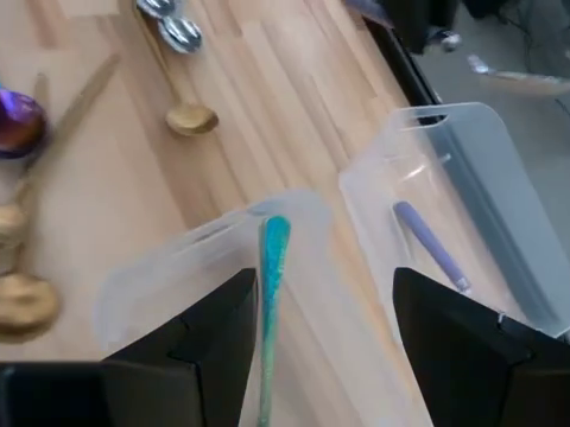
### Is the teal spoon located at (272, 254) positioned less than 10 cm from the arm's fingertips? True or false?
false

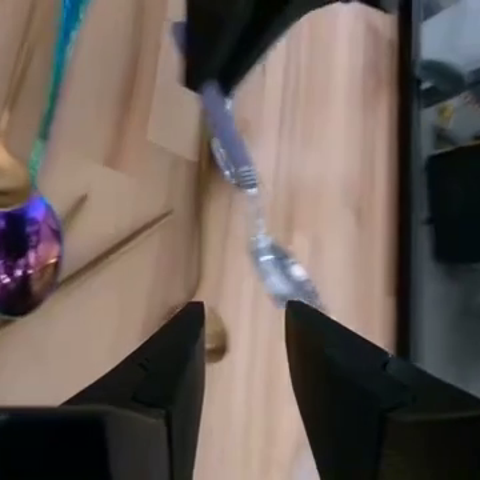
### Is the iridescent spoon located at (15, 254) positioned less than 7 cm from the arm's fingertips? True or false?
false

